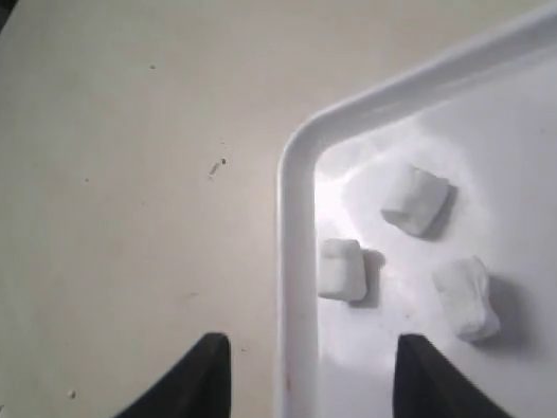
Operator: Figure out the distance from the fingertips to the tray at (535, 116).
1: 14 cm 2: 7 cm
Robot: 1
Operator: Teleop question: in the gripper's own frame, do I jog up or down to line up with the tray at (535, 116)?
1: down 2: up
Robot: 2
